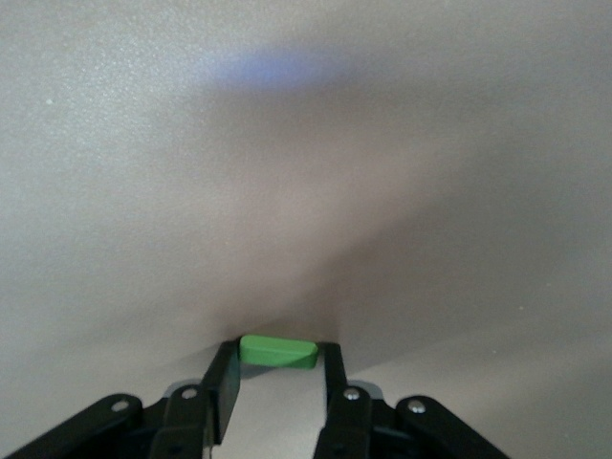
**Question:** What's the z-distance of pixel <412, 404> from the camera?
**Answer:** around 109 mm

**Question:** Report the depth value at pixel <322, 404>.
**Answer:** around 168 mm

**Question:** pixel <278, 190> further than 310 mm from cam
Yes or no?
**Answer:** no

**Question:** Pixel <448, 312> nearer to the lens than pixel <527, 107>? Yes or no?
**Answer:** no

